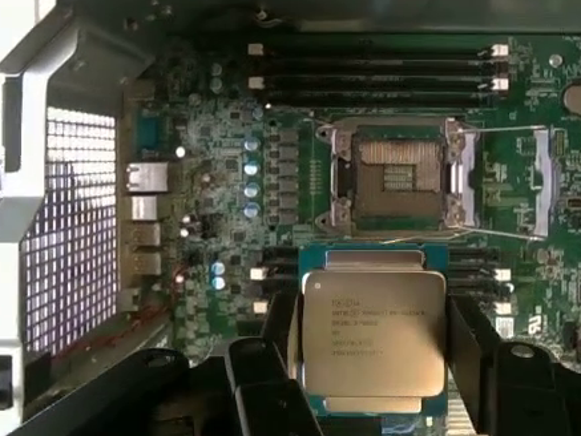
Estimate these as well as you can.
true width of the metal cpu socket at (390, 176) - 8.9 centimetres.
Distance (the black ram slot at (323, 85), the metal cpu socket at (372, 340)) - 22.1 centimetres.
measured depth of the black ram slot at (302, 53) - 33.3 centimetres.
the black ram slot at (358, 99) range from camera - 33.3 centimetres.
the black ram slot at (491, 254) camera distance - 33.1 centimetres.
